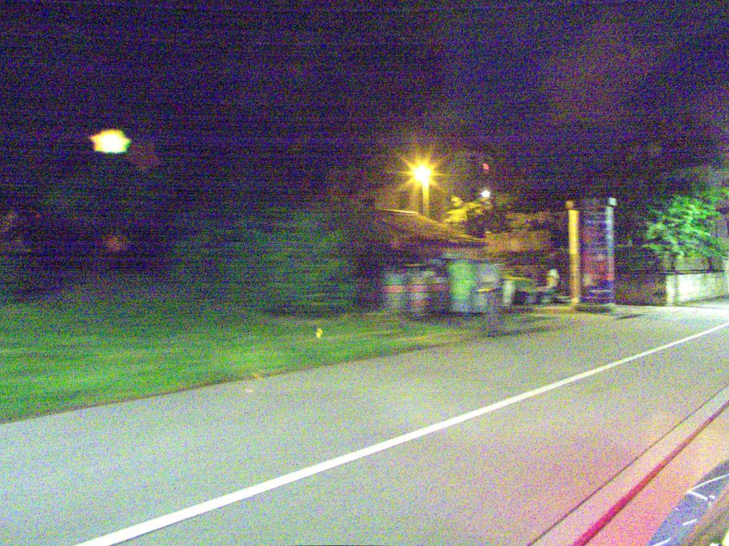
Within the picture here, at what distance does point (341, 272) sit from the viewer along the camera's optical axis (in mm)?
12159

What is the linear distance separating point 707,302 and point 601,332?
46.5 ft

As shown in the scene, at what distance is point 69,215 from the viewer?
1098cm

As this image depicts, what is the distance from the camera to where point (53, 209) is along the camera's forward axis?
1031 centimetres

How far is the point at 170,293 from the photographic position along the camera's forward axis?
1297 centimetres

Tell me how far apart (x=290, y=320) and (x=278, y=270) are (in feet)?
4.27

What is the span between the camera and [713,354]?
839 centimetres

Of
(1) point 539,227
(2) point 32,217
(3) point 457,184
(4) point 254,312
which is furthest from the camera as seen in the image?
(3) point 457,184

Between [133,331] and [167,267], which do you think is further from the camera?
[167,267]

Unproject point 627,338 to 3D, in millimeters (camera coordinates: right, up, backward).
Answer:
(5843, -1398, -10471)

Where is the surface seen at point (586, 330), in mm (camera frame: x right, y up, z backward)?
(5593, -1401, -11814)

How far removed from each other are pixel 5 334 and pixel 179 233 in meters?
5.80

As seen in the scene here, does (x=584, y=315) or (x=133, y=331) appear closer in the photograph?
(x=133, y=331)

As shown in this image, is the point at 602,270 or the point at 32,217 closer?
the point at 602,270

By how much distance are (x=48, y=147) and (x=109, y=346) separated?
567 centimetres

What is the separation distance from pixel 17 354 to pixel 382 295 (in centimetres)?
914

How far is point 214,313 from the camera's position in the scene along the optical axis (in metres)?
11.7

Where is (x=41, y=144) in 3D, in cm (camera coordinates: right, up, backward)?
(-769, 294, -1030)

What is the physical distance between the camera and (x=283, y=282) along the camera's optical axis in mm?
11666

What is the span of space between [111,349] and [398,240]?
10851 mm

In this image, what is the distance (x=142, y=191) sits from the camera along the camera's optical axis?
1107 cm

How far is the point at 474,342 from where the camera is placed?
31.0ft

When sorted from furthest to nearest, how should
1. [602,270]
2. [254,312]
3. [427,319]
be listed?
[602,270] → [427,319] → [254,312]
